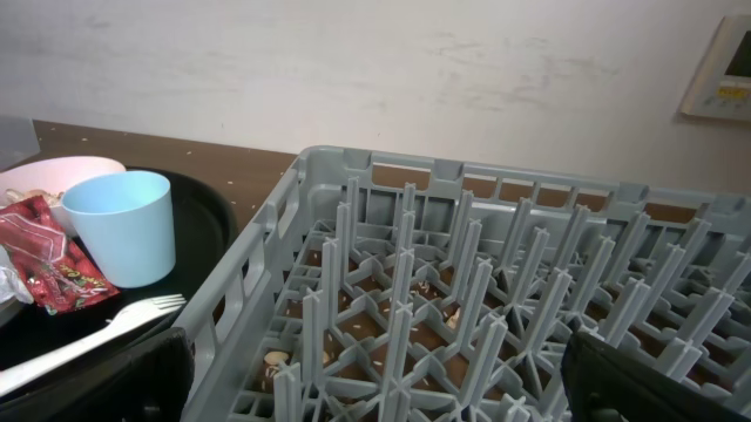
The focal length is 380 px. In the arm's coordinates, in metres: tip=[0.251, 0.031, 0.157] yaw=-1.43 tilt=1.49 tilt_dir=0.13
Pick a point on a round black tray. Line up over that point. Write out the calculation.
Round black tray: pixel (35, 333)
Where the gripper would land: below the picture
Gap right in the picture: about -0.245 m
Gap up in the picture: about 0.138 m
Picture right, in the arm's axes = (cos(yaw), sin(yaw)) = (cos(-1.43), sin(-1.43)) = (0.140, -0.990)
Picture up, in the arm's axes = (-sin(yaw), cos(yaw)) = (0.990, 0.140)
Move = gap right * picture right + gap up * picture up = -0.245 * (0.140, -0.990) + 0.138 * (0.990, 0.140) = (0.102, 0.262) m
Goal = tip + move = (0.251, 0.031) + (0.102, 0.262) = (0.353, 0.293) m
Distance to move = sqrt(0.102^2 + 0.262^2) = 0.281 m
Already lined up (within 0.02 m)? 0.281 >= 0.02, so no
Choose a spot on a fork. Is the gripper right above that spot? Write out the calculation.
Fork: pixel (153, 308)
Where the gripper would land: below the picture
Gap right in the picture: about -0.167 m
Gap up in the picture: about 0.161 m
Picture right, in the arm's axes = (cos(yaw), sin(yaw)) = (cos(-1.43), sin(-1.43)) = (0.140, -0.990)
Picture up, in the arm's axes = (-sin(yaw), cos(yaw)) = (0.990, 0.140)
Move = gap right * picture right + gap up * picture up = -0.167 * (0.140, -0.990) + 0.161 * (0.990, 0.140) = (0.136, 0.188) m
Goal = tip + move = (0.251, 0.031) + (0.136, 0.188) = (0.387, 0.219) m
Distance to move = sqrt(0.136^2 + 0.188^2) = 0.232 m
Lined up (within 0.02 m)? 0.232 >= 0.02, so no
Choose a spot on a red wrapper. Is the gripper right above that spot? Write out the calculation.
Red wrapper: pixel (66, 283)
Where the gripper would land: below the picture
Gap right in the picture: about -0.240 m
Gap up in the picture: about 0.172 m
Picture right, in the arm's axes = (cos(yaw), sin(yaw)) = (cos(-1.43), sin(-1.43)) = (0.140, -0.990)
Picture up, in the arm's axes = (-sin(yaw), cos(yaw)) = (0.990, 0.140)
Move = gap right * picture right + gap up * picture up = -0.240 * (0.140, -0.990) + 0.172 * (0.990, 0.140) = (0.137, 0.262) m
Goal = tip + move = (0.251, 0.031) + (0.137, 0.262) = (0.388, 0.293) m
Distance to move = sqrt(0.137^2 + 0.262^2) = 0.296 m
Lined up (within 0.02 m)? 0.296 >= 0.02, so no
